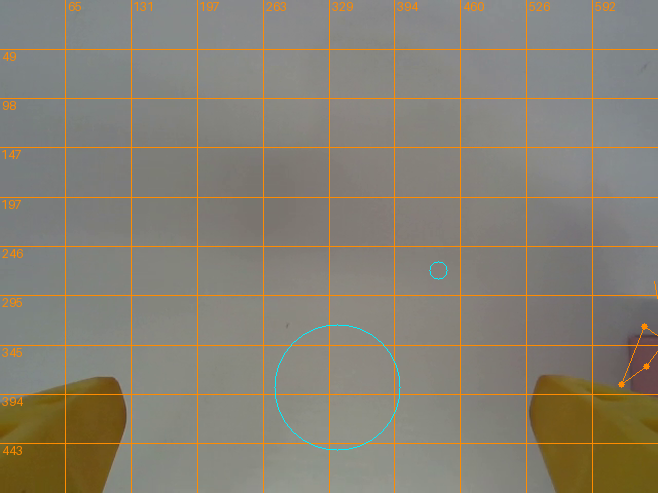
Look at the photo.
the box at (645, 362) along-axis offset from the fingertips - 5.1 inches
